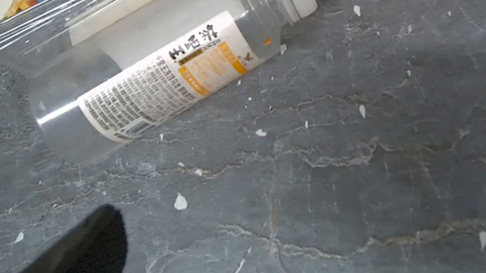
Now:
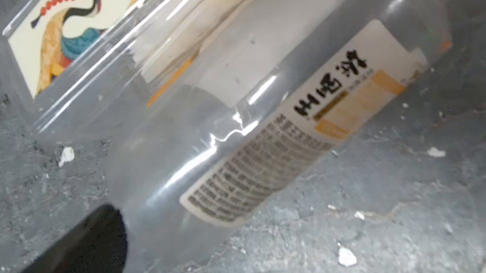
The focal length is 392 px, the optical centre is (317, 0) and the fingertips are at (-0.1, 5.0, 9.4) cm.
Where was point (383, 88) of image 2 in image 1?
[225, 57]
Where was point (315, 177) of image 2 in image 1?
[176, 141]
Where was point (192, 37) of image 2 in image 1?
[120, 9]
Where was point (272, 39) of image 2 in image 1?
[168, 13]
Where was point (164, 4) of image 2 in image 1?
out of view
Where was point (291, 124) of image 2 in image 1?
[164, 62]
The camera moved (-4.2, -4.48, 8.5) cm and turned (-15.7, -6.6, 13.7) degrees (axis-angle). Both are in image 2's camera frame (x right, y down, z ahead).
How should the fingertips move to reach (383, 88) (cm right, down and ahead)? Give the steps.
Match in image 1: (225, 57)
Lens distortion: small
Corrected for the turn = (225, 57) rotated by (15.7, 6.6, -13.7) degrees = (275, -36)
Parallax in y = -36 - 88 = -124 px
Pixels from centre = -36 - 0 = -36 px
Depth = (focal length · move down - pixels from centre · move ahead) / parallax = (392 · (-4.48) - (-36) · 8.5) / (-124) = (-1756.16 - (-306)) / (-124) = -1450.16 / (-124) = 11.7 cm
Right of the camera = (x - centre x) · depth / focal length = (383 - 317) · 11.7 / 392 = 2.0 cm
Down from the camera = (y - centre y) · depth / focal length = (88 - 0) · 11.7 / 392 = 2.6 cm
From the fingertips = (right, down, depth) - fingertips = (2.0, 2.6, 11.7) - (-0.1, 5.0, 9.4) = (2.1, -2.4, 2.3) cm
Between the fingers? no
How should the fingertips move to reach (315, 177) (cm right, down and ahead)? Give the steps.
Match in image 1: (176, 141)
Lens distortion: small
Corrected for the turn = (176, 141) rotated by (15.7, 6.6, -13.7) degrees = (254, 48)
Parallax in y = 48 - 177 = -129 px
Pixels from centre = 48 - 0 = 48 px
Depth = (focal length · move down - pixels from centre · move ahead) / parallax = (392 · (-4.48) - 48 · 8.5) / (-129) = (-1756.16 - 408) / (-129) = -2164.16 / (-129) = 16.8 cm
Right of the camera ≈ 0.0 cm
Down from the camera ≈ 7.1 cm
From the fingertips = (right, down, depth) - fingertips = (0.0, 7.1, 16.8) - (-0.1, 5.0, 9.4) = (0.1, 2.1, 7.4) cm
Between the fingers? no
